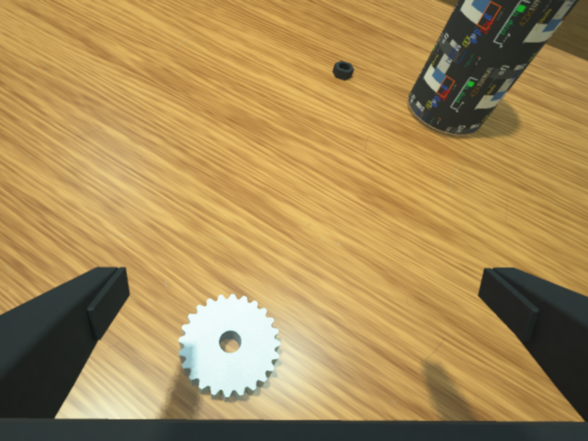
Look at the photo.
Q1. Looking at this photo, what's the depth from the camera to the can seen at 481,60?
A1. around 10.5 in

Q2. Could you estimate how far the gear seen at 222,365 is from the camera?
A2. around 6.6 in

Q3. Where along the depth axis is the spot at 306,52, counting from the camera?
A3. around 14.0 in

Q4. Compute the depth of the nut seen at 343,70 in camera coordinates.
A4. around 13.2 in

